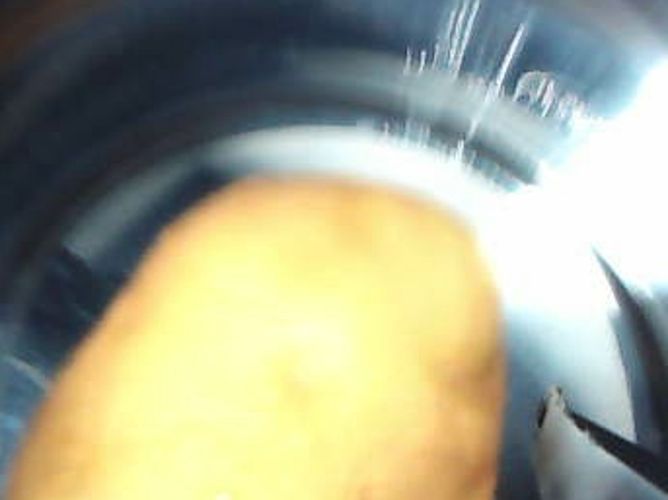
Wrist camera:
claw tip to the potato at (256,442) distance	38 millimeters
